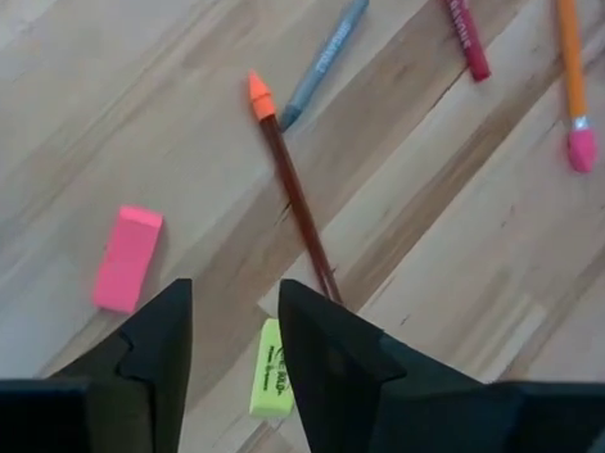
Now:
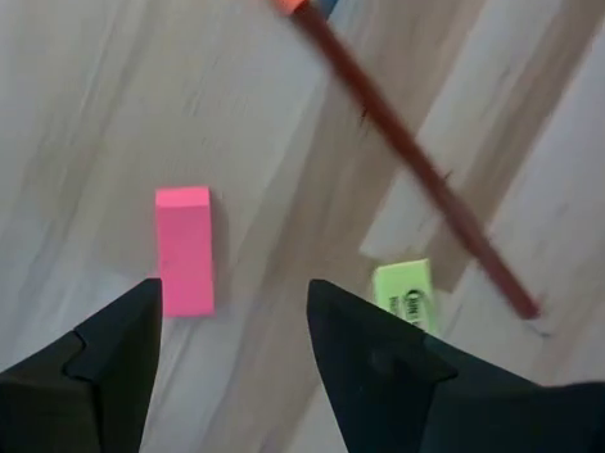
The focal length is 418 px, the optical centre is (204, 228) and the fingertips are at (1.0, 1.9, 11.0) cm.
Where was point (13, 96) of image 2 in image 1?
[41, 101]
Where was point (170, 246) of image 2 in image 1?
[118, 248]
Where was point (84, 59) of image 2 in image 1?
[104, 96]
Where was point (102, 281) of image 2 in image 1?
[52, 258]
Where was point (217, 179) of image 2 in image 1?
[170, 212]
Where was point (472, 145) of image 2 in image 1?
[354, 254]
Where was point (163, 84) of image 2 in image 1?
[156, 133]
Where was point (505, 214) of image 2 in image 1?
[365, 312]
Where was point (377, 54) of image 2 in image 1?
[307, 169]
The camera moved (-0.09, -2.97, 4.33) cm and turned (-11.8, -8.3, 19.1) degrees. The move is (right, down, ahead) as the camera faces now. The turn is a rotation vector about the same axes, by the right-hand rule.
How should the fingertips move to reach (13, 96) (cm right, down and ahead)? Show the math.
Match in image 1: (41, 101)
Lens distortion: small
Without the rotation = (41, 101) rotated by (11.8, 8.3, -19.1) degrees = (51, 65)
Disparity in x = 51 - 13 = 38 px
Pixels from centre = 51 - 204 = -153 px
Depth = (focal length * move right - pixels from centre * move ahead) / disparity = (418 * (-0.09) - (-153) * 4.33) / 38 = (-37.62 - (-662.49)) / 38 = 624.87 / 38 = 16.4 cm
Right of the camera = (x - centre x) * depth / focal length = (13 - 204) * 16.4 / 418 = -7.5 cm
Down from the camera = (y - centre y) * depth / focal length = (96 - 228) * 16.4 / 418 = -5.2 cm
Offset = (right, down, depth) - fingertips = (-7.5, -5.2, 16.4) - (1.0, 1.9, 11.0) = (-8.5, -7.1, 5.4) cm
Between the fingers? no
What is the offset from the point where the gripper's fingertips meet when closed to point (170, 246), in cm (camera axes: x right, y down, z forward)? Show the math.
Match in image 1: (118, 248)
Lens distortion: small
Without the rotation = (118, 248) rotated by (11.8, 8.3, -19.1) degrees = (175, 180)
Disparity in y = 180 - 246 = -66 px
Pixels from centre = 180 - 228 = -48 px
Depth = (focal length * move down - pixels from centre * move ahead) / disparity = (418 * (-2.97) - (-48) * 4.33) / (-66) = (-1241.46 - (-207.84)) / (-66) = -1033.62 / (-66) = 15.7 cm
Right of the camera = (x - centre x) * depth / focal length = (170 - 204) * 15.7 / 418 = -1.3 cm
Down from the camera = (y - centre y) * depth / focal length = (246 - 228) * 15.7 / 418 = 0.7 cm
Offset = (right, down, depth) - fingertips = (-1.3, 0.7, 15.7) - (1.0, 1.9, 11.0) = (-2.3, -1.2, 4.7) cm
Between the fingers? no
